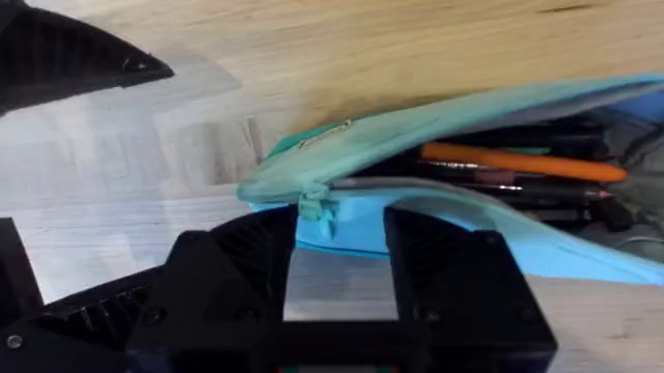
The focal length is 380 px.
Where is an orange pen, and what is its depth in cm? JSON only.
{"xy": [524, 163], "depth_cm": 20.8}
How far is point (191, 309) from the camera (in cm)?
11.3
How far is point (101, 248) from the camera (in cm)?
30.3
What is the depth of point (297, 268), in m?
0.28
